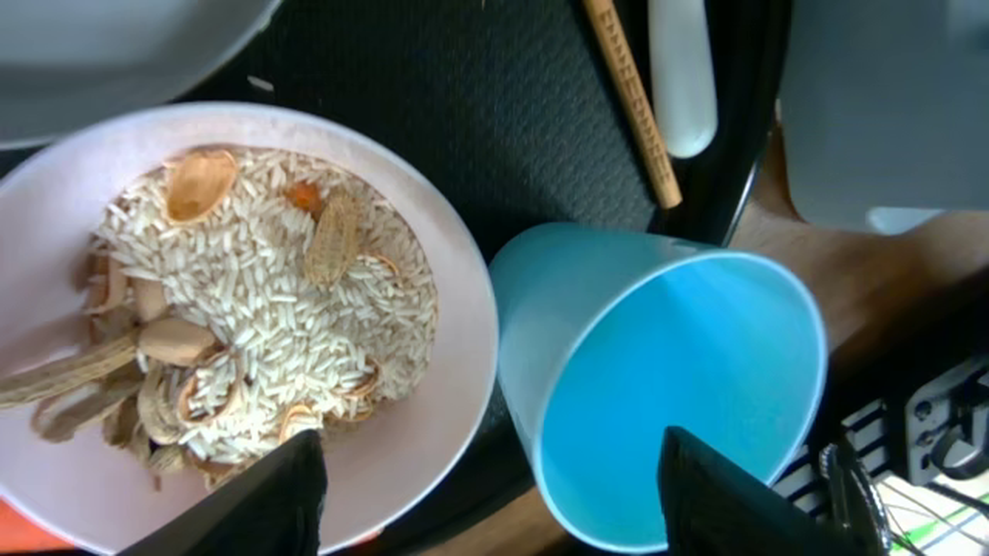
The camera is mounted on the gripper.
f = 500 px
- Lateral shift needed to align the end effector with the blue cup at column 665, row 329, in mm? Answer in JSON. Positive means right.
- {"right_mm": 56}
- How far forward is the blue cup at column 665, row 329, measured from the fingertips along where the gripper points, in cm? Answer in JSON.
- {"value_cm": 7.0}
